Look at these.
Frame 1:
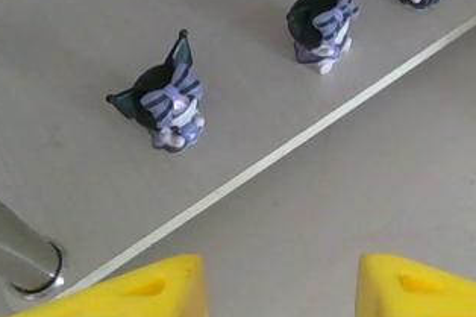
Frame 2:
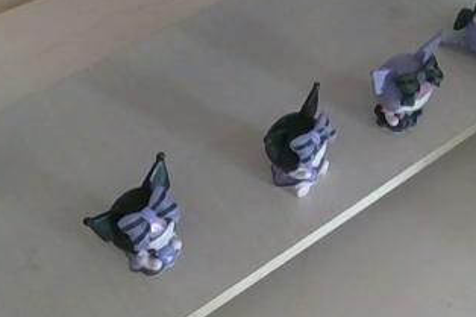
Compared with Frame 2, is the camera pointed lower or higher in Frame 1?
lower
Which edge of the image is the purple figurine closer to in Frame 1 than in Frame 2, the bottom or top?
top
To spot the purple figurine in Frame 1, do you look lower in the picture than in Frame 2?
no
